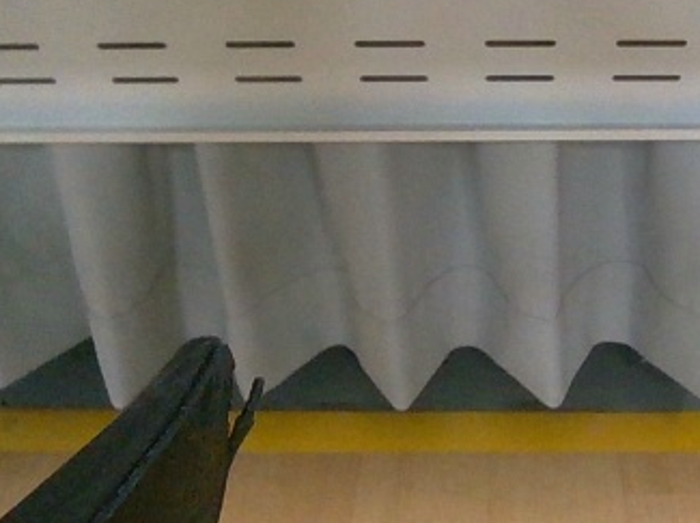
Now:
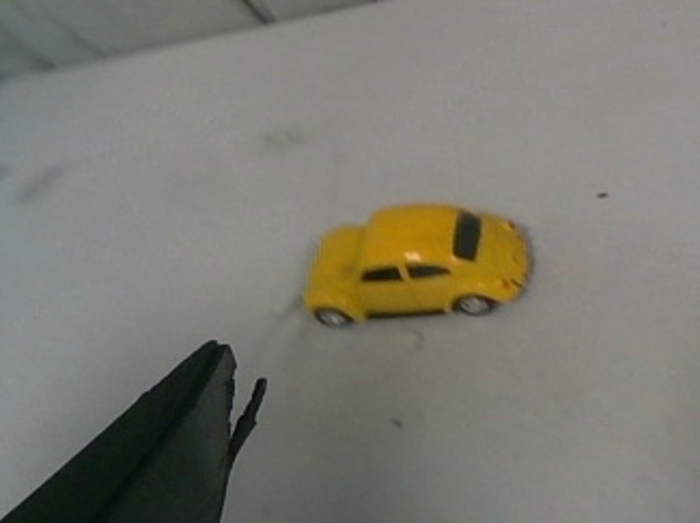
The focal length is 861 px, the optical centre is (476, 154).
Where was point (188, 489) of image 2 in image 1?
on the gripper
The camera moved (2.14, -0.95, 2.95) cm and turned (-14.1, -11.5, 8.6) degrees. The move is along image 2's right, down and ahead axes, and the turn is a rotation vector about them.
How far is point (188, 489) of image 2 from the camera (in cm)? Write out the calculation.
Same point in image 1: it moves with the camera, so can't triangulate
Depth ≈ 8.7 cm
